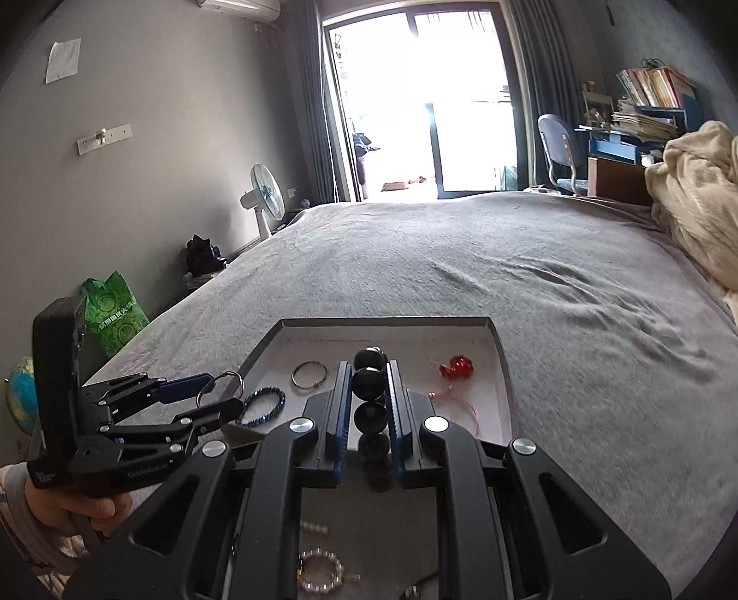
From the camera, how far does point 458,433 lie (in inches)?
2.79

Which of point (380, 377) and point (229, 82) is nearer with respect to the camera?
point (380, 377)

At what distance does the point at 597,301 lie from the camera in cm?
36.5

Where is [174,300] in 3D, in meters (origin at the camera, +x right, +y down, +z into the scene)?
(-1.107, -0.012, 1.380)

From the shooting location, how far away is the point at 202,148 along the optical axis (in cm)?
141.0

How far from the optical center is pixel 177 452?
4.54 inches

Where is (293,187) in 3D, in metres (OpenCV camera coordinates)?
(-0.660, -1.058, 2.404)

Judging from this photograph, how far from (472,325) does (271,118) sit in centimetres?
247.5

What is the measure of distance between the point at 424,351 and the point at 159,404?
0.38 metres

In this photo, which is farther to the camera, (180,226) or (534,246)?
(180,226)

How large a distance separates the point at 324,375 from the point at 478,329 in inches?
7.97

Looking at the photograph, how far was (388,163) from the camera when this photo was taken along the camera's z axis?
2.82 m

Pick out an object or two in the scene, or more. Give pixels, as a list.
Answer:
- black bead bracelet (369, 388)

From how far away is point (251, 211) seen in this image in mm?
1935

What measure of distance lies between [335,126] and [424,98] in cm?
88.7

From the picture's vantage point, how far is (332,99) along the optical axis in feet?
6.97

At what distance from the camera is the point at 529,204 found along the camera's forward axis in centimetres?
81.3

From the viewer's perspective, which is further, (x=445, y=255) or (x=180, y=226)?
(x=180, y=226)
